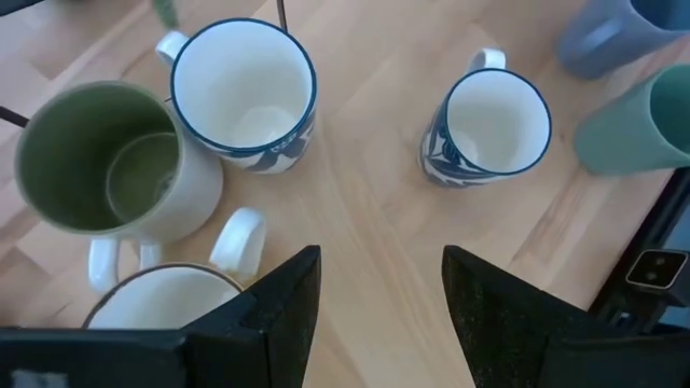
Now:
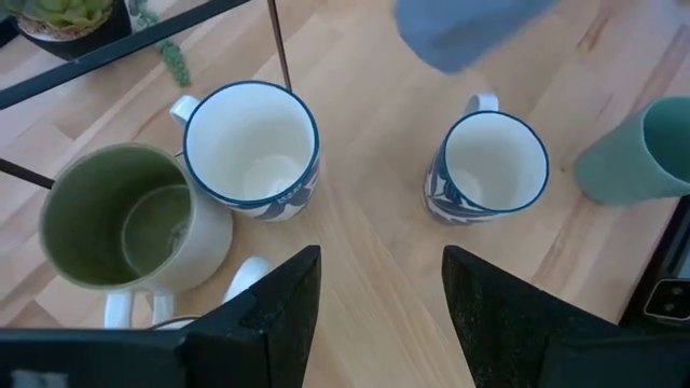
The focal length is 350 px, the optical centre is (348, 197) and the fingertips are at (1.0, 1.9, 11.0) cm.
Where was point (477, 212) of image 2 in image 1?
[475, 173]
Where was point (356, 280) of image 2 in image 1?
[348, 238]
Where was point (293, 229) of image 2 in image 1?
[286, 182]
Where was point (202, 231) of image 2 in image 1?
[190, 178]
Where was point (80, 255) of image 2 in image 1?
[62, 199]
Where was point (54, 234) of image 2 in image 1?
[33, 177]
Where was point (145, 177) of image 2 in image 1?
[130, 120]
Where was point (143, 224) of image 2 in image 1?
[129, 170]
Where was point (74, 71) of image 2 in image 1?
out of view
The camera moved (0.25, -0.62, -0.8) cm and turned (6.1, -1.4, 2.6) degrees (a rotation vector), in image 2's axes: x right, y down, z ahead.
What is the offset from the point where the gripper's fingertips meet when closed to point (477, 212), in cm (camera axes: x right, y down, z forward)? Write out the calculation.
Same point in image 1: (475, 173)
Lens distortion: small
Corrected for the turn = (475, 173) rotated by (-6.1, 1.4, -2.6) degrees = (484, 204)
Disparity in y = 204 − 212 = -8 px, too small to triangulate
Depth ≈ 27.4 cm
Right of the camera = (x − centre x) × depth ÷ focal length = (477 − 348) × 27.4 ÷ 350 = 10.1 cm
Down from the camera = (y − centre y) × depth ÷ focal length = (212 − 197) × 27.4 ÷ 350 = 1.2 cm
From the fingertips = (right, down, depth) − fingertips = (10.1, 1.2, 27.4) − (1.0, 1.9, 11.0) = (9.1, -0.7, 16.4) cm
Between the fingers? no
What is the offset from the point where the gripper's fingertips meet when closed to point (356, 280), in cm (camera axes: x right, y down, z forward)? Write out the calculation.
Same point in image 1: (348, 238)
Lens distortion: small
Corrected for the turn = (348, 238) rotated by (-6.1, 1.4, -2.6) degrees = (359, 276)
Disparity in y = 276 − 280 = -4 px, too small to triangulate
Depth ≈ 31.4 cm
Right of the camera = (x − centre x) × depth ÷ focal length = (356 − 348) × 31.4 ÷ 350 = 0.7 cm
Down from the camera = (y − centre y) × depth ÷ focal length = (280 − 197) × 31.4 ÷ 350 = 7.4 cm
From the fingertips = (right, down, depth) − fingertips = (0.7, 7.4, 31.4) − (1.0, 1.9, 11.0) = (-0.3, 5.5, 20.4) cm
Between the fingers? no
